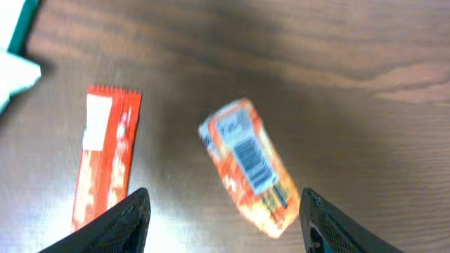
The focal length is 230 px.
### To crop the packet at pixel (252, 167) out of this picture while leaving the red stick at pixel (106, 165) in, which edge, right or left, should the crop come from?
right

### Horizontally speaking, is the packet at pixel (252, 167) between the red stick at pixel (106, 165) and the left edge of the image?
no

